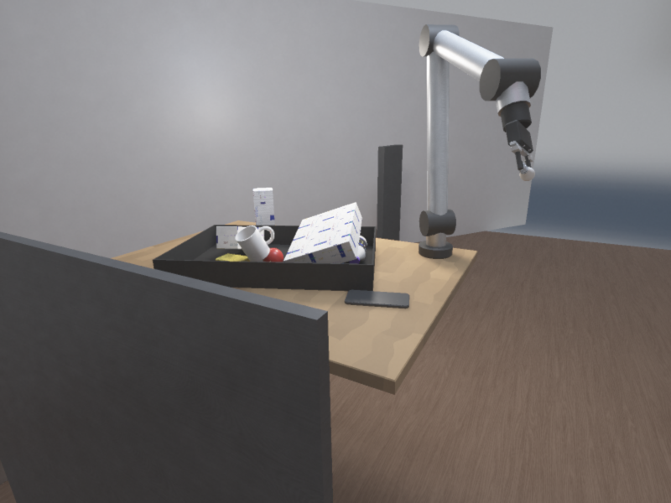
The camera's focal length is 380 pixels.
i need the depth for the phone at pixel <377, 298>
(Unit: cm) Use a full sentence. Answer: Along the camera's viewing axis, the phone at pixel <377, 298> is 91.6 cm out.
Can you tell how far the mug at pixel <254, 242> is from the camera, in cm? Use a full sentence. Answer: The photo places the mug at pixel <254, 242> at a depth of 106.6 cm.
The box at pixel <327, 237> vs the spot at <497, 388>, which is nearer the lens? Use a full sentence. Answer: Comparing the box at pixel <327, 237> with the spot at <497, 388>, the nearer to the camera is the box at pixel <327, 237>.
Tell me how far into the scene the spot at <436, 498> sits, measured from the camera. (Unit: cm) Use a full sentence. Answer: The spot at <436, 498> lies at roughly 142.6 cm from the camera.
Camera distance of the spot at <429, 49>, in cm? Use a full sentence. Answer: The depth of the spot at <429, 49> is 110.7 cm.
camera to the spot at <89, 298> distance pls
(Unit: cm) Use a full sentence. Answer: The depth of the spot at <89, 298> is 55.1 cm.
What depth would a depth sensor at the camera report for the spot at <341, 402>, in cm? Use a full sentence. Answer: Relative to the camera, the spot at <341, 402> sits at a depth of 193.5 cm.
